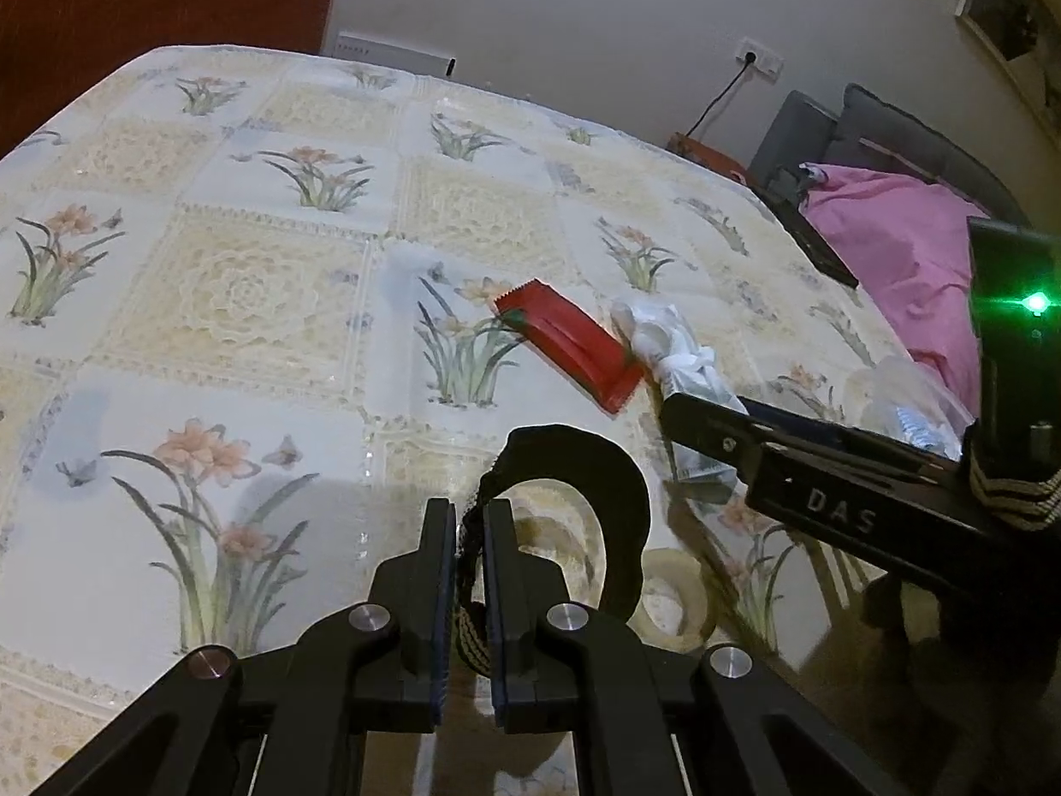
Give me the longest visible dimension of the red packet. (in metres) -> 0.072 metres
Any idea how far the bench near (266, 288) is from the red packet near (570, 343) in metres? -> 0.131 metres
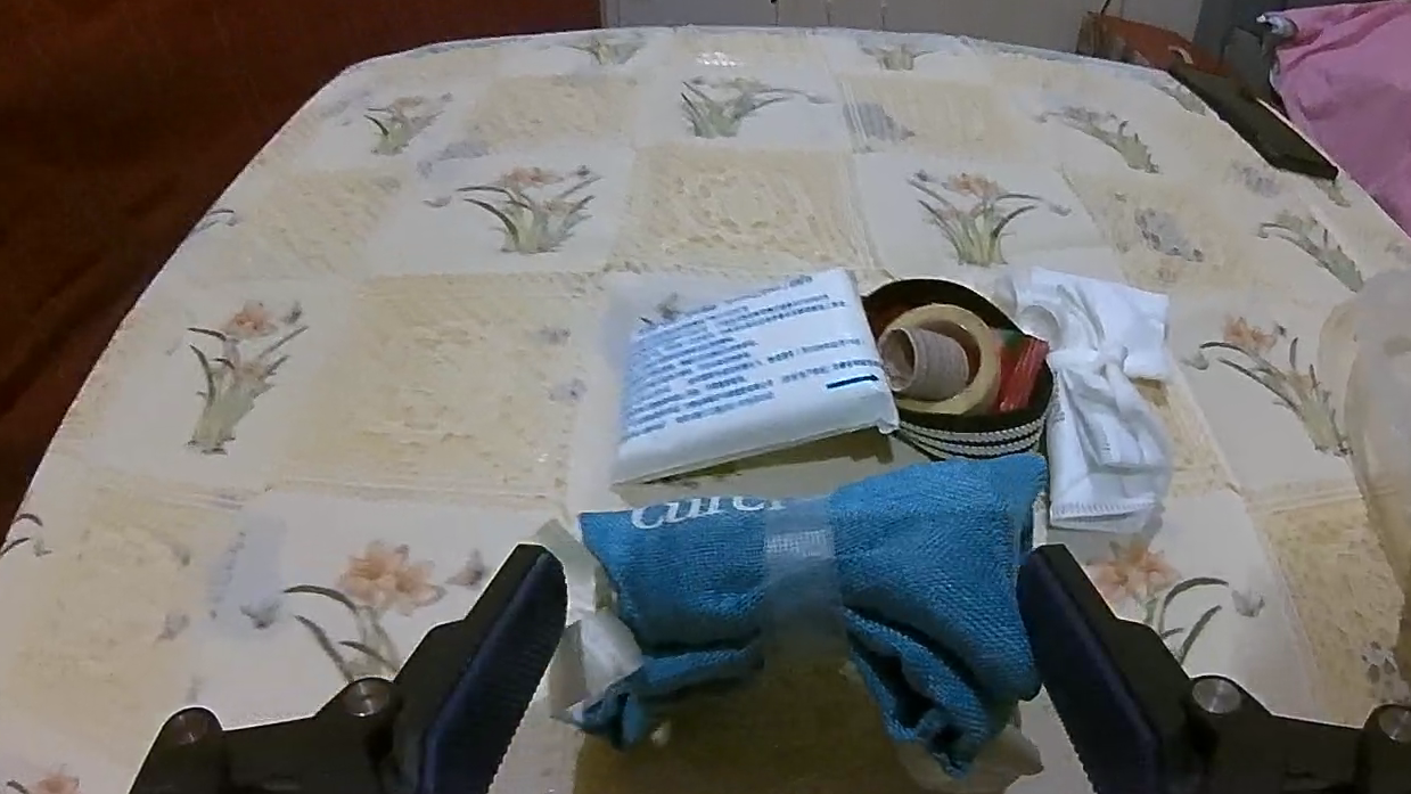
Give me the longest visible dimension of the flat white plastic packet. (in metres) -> 0.076 metres
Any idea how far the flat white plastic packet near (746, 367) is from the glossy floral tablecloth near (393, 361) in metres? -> 0.134 metres
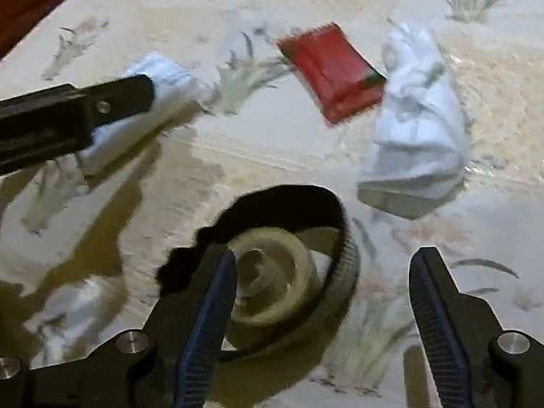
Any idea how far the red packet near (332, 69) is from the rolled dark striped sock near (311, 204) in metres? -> 0.089 metres
